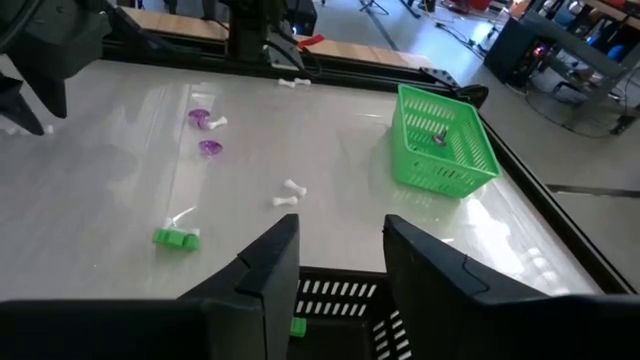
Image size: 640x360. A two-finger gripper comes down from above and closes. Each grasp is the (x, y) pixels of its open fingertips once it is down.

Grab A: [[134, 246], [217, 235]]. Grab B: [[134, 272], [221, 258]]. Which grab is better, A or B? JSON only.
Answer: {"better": "A", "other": "misses"}

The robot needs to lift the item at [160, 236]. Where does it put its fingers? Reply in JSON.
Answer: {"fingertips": [[174, 262], [182, 225]]}

